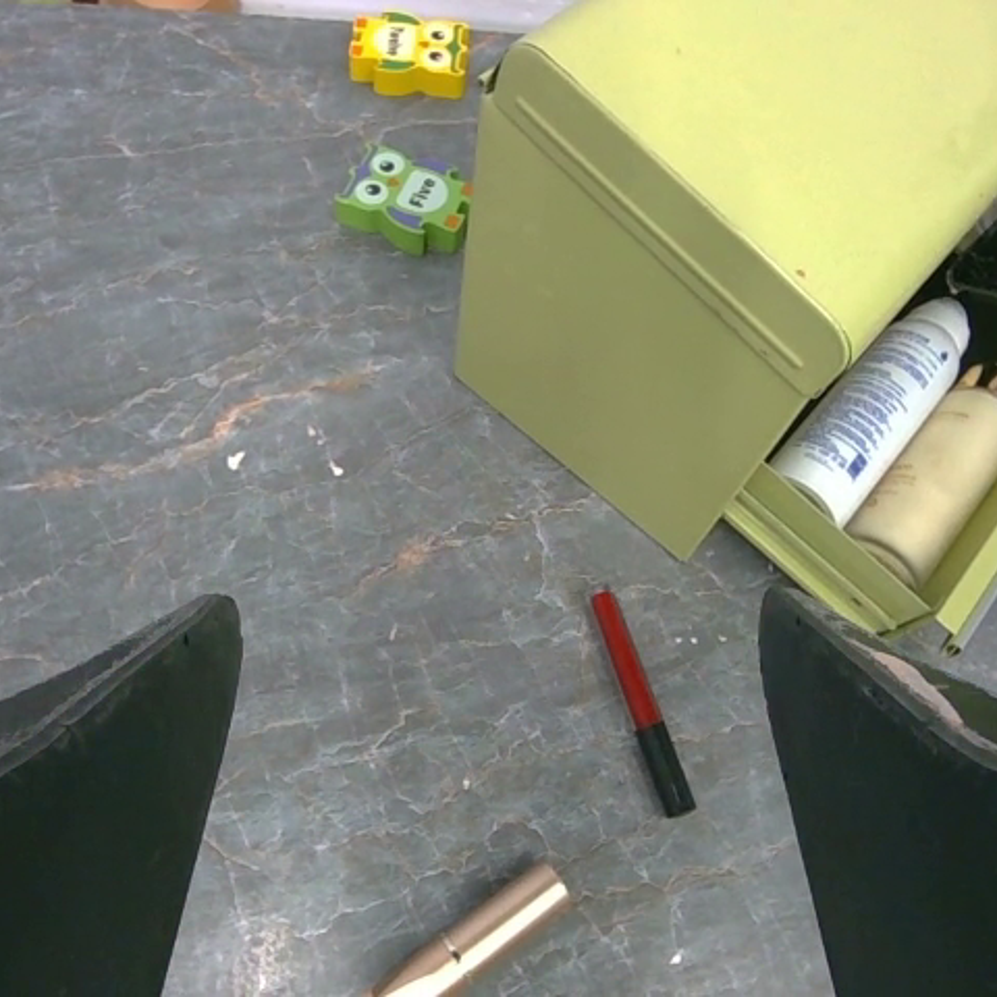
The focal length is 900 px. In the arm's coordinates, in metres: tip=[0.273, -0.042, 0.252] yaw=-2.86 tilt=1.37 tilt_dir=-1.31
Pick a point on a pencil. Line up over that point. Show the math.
Pencil: at (640, 701)
Going straight down, the gripper lands at: (444, 829)
Gap right in the picture ≈ 0.083 m
Gap up in the picture ≈ 0.052 m
Picture right, in the arm's axes = (cos(yaw), sin(yaw)) = (cos(-2.86), sin(-2.86)) = (-0.961, -0.278)
Picture up, in the arm's axes = (-sin(yaw), cos(yaw)) = (0.278, -0.961)
Move = gap right × picture right + gap up × picture up = 0.083 × (-0.961, -0.278) + 0.052 × (0.278, -0.961) = (-0.065, -0.073) m
Goal = tip + move = (0.273, -0.042) + (-0.065, -0.073) = (0.208, -0.115) m
Distance to move = √((-0.065)² + (-0.073)²) = 0.098 m
Lined up before the move (within 0.02 m)? 0.098 ≥ 0.02, so no
